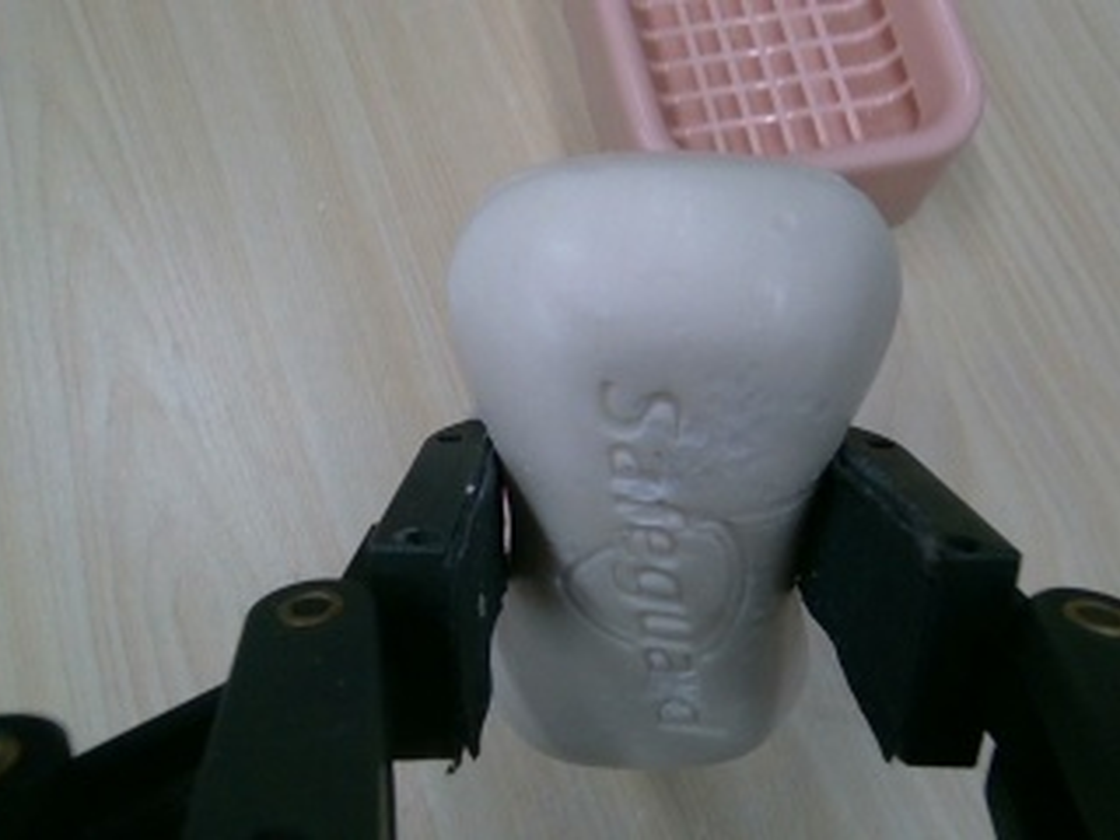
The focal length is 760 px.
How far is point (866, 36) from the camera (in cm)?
19.8
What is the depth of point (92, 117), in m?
0.201
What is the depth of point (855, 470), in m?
0.083
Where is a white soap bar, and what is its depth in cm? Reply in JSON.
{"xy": [677, 285], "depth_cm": 7.3}
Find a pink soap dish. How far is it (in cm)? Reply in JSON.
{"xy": [820, 82], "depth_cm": 19.6}
